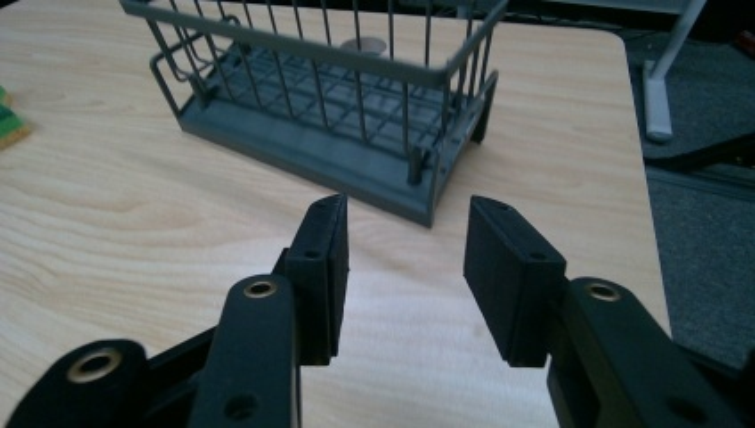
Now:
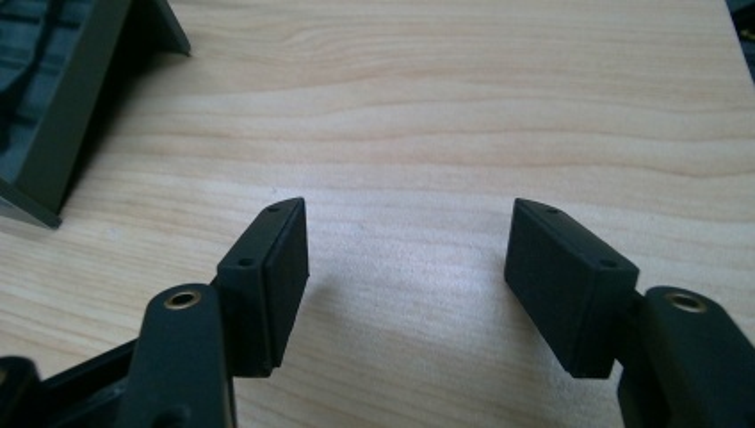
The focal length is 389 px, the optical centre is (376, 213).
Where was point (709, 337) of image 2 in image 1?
on the gripper
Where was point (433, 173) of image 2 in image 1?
[443, 355]
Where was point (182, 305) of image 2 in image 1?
on the gripper
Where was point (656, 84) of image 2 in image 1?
hidden
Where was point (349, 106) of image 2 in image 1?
[388, 292]
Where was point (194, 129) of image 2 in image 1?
hidden
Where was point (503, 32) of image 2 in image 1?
hidden
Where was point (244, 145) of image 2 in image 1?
hidden
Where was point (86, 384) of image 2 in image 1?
on the gripper
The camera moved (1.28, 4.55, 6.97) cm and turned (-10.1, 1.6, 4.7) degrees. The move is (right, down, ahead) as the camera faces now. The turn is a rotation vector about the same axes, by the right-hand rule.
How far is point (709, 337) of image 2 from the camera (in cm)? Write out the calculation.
In image 1: it moves with the camera, so can't triangulate
Estimated depth ≈ 5.3 cm
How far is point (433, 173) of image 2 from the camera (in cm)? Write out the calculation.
In image 1: (443, 355)
Lens distortion: small
With the camera's turn undone = (443, 355) rotated by (10.1, -1.6, -4.7) degrees = (437, 276)
Disparity in y = 276 - 173 = 103 px
Pixels from centre = 276 - 213 = 63 px
Depth = (focal length × move down - pixels from centre × move ahead) / disparity = (389 × 4.55 - 63 × 6.97) / 103 = (1769.95 - 439.11) / 103 = 1330.84 / 103 = 12.9 cm
